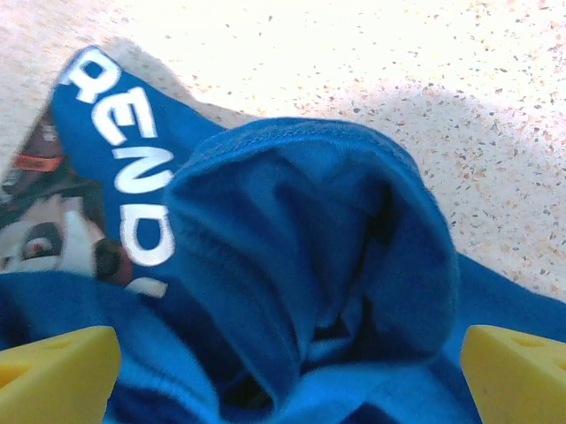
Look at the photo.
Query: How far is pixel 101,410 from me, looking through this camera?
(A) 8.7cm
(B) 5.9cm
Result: A
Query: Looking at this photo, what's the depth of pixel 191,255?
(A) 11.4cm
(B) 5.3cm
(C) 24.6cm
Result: A
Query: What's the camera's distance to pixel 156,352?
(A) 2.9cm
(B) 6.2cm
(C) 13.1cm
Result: C
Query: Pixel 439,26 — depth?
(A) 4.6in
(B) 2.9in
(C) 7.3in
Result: C
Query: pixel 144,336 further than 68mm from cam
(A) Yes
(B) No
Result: A
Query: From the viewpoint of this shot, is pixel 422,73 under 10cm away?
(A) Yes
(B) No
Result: B
